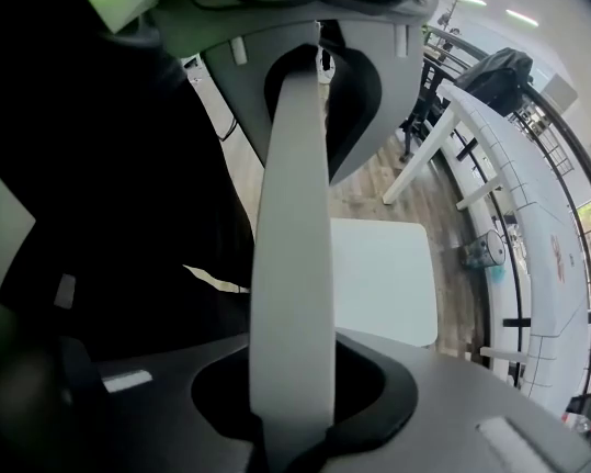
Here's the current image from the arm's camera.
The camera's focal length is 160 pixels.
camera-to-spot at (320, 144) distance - 6 cm.
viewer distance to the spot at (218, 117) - 128 cm.
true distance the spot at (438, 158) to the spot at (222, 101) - 217 cm.
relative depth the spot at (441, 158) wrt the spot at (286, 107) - 107 cm.
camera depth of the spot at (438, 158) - 113 cm.
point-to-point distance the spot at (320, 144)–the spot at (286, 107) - 4 cm.
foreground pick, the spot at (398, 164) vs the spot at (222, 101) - The spot at (398, 164).
